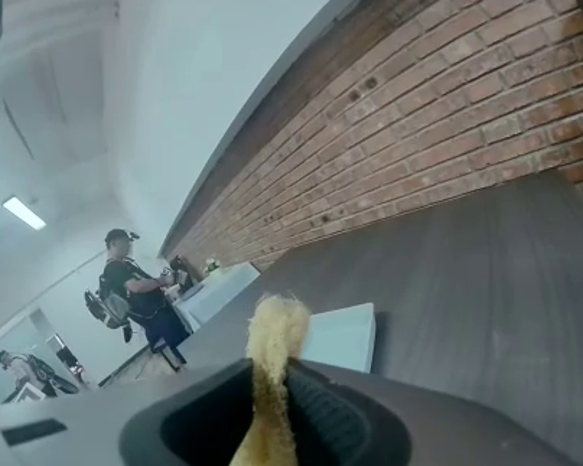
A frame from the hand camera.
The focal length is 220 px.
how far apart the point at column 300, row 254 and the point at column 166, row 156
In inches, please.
~46.9 inches
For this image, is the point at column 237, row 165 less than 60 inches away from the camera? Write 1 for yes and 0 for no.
1
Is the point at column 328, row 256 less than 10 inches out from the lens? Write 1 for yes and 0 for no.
0
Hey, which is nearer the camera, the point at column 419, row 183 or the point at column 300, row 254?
The point at column 419, row 183
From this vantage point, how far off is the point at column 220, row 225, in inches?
~65.8 inches
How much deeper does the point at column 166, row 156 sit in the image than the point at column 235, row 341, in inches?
~31.3 inches
